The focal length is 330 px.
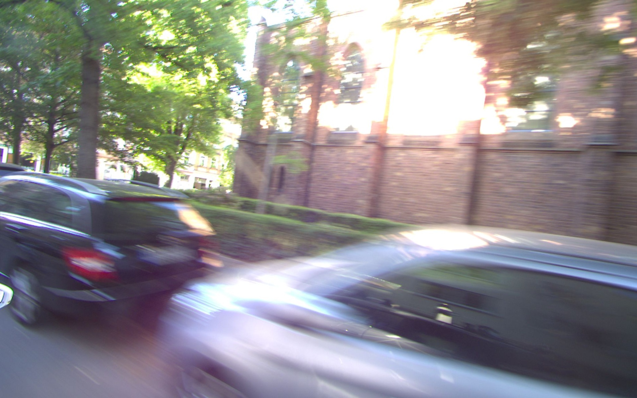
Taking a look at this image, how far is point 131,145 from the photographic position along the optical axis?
2031 centimetres

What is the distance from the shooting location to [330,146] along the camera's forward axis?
20.4 metres

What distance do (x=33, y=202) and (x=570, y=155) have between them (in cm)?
1767

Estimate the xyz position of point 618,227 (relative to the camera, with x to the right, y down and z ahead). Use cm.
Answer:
(1212, 77, 1327)

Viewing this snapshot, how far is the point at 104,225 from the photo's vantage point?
311cm

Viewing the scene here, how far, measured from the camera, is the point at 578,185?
14.0 metres

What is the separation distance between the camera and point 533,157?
1488 centimetres

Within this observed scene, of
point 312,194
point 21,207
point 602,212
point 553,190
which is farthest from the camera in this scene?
point 312,194

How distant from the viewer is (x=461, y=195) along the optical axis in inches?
601

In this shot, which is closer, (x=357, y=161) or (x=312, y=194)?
(x=357, y=161)

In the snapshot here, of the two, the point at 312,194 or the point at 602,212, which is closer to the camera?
the point at 602,212

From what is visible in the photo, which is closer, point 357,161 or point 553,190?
point 553,190

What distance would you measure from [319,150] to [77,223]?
18.3 meters

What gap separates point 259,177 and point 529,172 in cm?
1626

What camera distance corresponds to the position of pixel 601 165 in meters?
12.7

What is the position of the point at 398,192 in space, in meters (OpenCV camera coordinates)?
(4.36, -0.81, 18.07)

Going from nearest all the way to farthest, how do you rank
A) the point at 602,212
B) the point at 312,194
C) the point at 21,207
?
1. the point at 21,207
2. the point at 602,212
3. the point at 312,194

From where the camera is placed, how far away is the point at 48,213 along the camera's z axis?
3263 mm

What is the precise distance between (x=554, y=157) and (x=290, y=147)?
1467 centimetres

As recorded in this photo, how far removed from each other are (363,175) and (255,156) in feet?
30.3

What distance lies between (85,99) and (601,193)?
2109 cm

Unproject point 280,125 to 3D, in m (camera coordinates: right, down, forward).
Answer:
(-1.22, -2.41, 9.96)

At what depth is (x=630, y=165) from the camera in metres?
13.2
